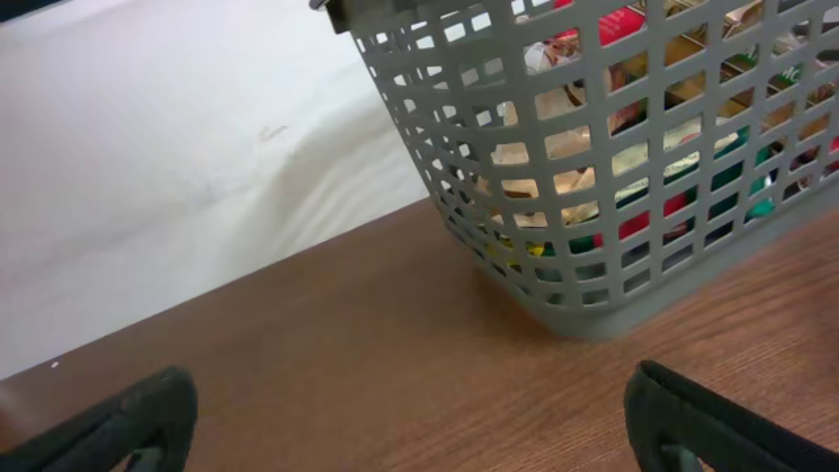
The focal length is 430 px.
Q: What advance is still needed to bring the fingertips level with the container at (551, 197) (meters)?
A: 0.147 meters
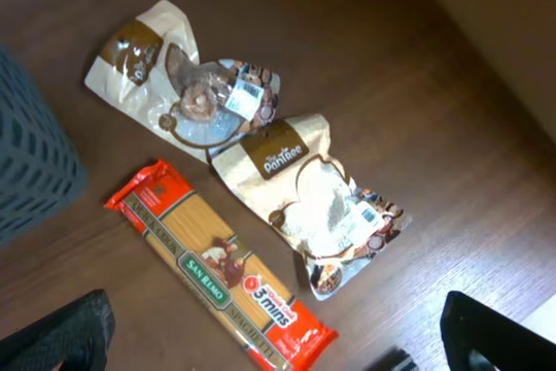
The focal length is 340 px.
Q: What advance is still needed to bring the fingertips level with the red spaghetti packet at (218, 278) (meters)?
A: 0.239 meters
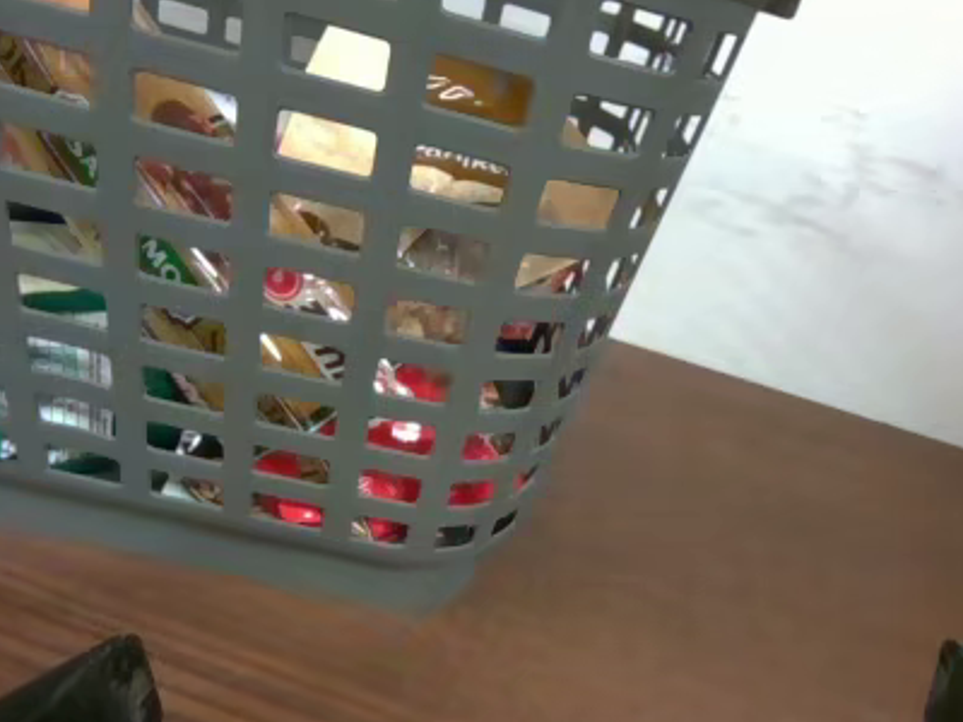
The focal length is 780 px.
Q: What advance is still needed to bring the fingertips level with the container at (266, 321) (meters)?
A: 0.152 meters
